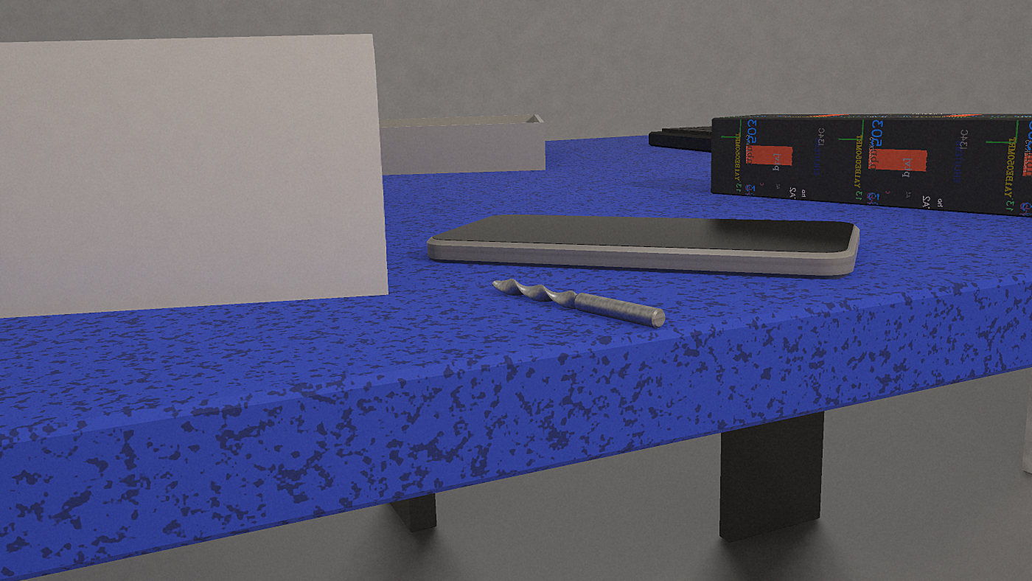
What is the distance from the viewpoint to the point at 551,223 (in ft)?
1.155

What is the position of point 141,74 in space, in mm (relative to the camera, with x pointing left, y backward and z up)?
(103, -254, 59)

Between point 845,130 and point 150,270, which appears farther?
point 845,130

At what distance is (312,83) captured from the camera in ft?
0.856

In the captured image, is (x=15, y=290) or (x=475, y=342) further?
(x=15, y=290)

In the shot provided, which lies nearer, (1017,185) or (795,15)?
(1017,185)

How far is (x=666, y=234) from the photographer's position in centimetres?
31.8

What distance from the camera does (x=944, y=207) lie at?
1.341 feet

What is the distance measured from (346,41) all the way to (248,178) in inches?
1.88

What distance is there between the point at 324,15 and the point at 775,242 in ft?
12.127

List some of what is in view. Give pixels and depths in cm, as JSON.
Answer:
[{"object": "tray", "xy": [462, 144], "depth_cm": 67.6}]

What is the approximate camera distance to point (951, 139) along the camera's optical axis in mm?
402

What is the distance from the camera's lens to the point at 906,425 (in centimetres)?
268.5

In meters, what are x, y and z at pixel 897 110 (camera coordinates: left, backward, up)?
(-1.594, -3.876, 0.753)

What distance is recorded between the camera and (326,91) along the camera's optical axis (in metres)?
0.262

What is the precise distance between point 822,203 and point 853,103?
3.716 metres

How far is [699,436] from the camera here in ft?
0.777

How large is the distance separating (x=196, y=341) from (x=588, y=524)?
1.998 meters
